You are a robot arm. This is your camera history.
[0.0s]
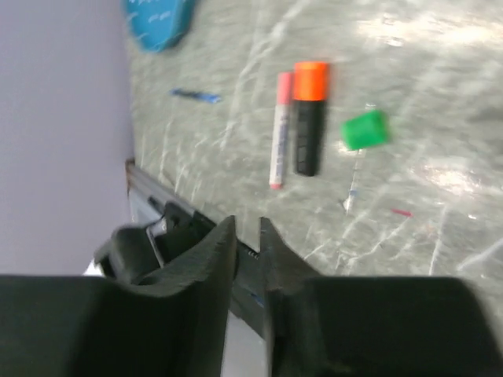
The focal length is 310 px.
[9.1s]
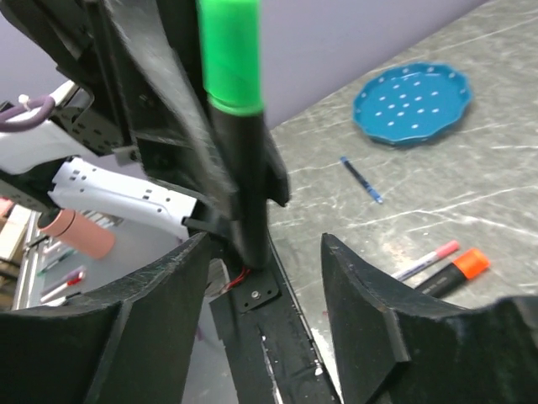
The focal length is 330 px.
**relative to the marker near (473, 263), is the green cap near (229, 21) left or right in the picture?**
left

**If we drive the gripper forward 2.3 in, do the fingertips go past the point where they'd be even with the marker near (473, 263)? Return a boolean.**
False

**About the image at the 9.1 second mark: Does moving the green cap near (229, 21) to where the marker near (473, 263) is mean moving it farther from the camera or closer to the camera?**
farther

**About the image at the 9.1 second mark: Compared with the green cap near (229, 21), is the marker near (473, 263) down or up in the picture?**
down

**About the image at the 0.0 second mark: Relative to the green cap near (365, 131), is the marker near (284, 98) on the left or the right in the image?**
left

